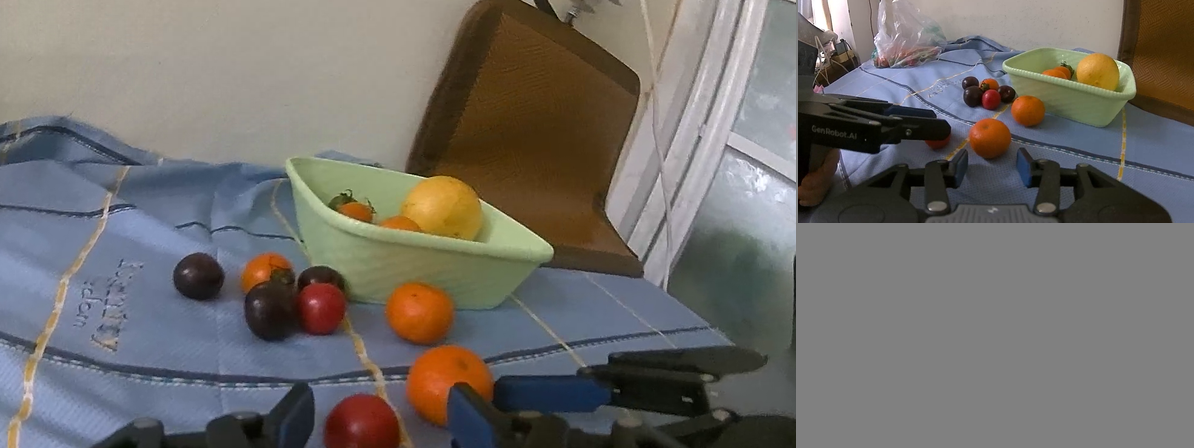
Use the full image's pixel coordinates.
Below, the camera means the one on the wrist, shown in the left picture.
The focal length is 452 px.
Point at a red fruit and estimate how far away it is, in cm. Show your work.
Position in the image: (361, 436)
Edges: (322, 437), (400, 437)
Span in the image = 400 − 322 = 78 px
Actual span ≈ 2.8 cm
Distance = focal length × actual span / span in the image = 452 × 2.8 / 78 = 16.2 cm
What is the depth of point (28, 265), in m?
0.194
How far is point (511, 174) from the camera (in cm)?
53.9
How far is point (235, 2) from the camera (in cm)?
32.3
